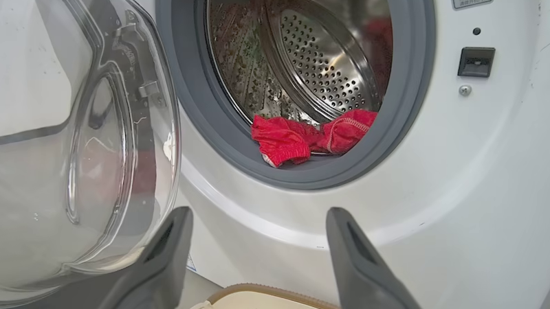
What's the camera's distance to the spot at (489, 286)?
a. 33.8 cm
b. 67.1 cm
a.
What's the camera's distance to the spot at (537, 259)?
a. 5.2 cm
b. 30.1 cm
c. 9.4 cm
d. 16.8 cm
b.
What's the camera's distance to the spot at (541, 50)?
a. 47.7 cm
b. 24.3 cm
b.
